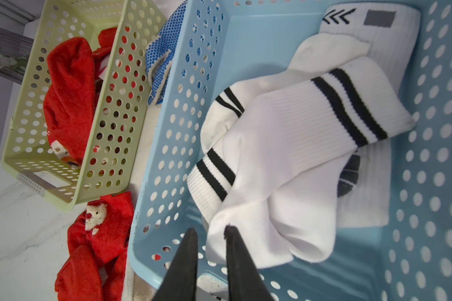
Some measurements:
To put the green basket near (73, 16) at the image centre by turning the camera, should the camera turn right or left? left
Is less or more of the blue basket near (412, 260) found on the photo's right half than on its left half? more
